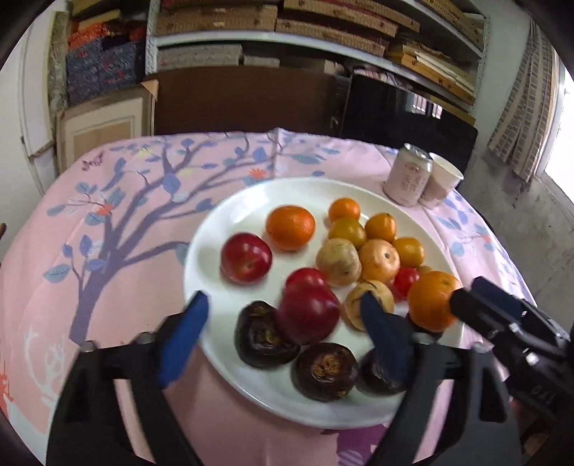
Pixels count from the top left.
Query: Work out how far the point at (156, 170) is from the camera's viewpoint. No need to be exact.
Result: 29 cm
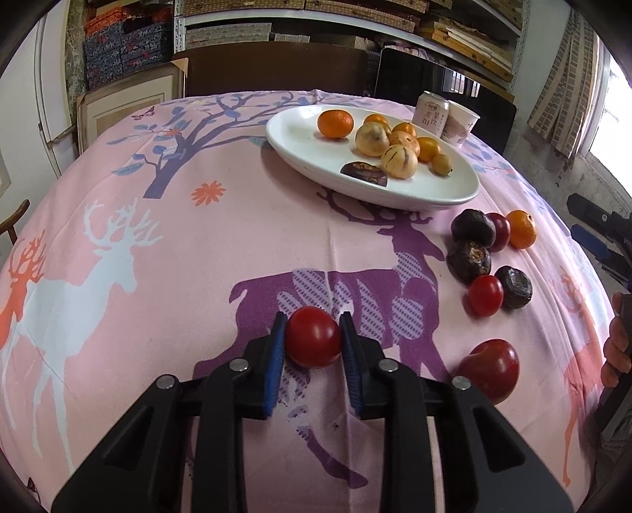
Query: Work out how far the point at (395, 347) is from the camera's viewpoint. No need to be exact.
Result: 13 cm
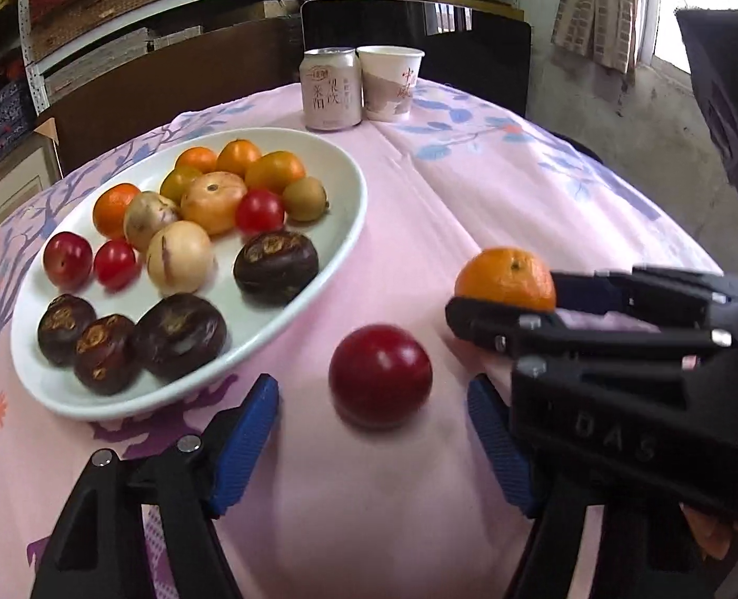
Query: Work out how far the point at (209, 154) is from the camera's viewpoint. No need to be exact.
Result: 21 cm
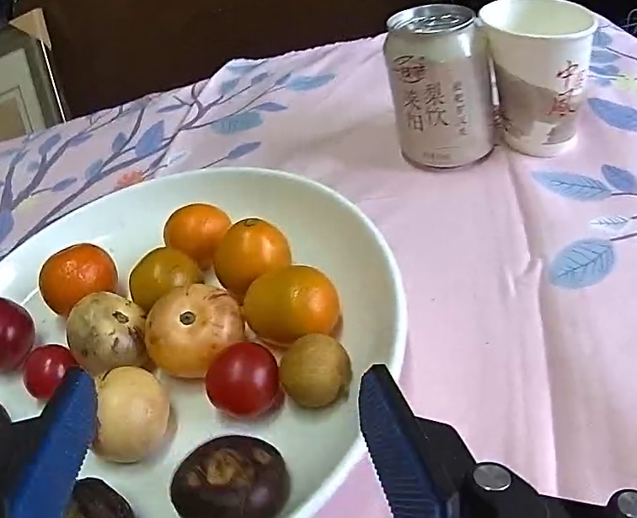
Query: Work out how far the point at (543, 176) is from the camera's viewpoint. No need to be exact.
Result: 29 cm
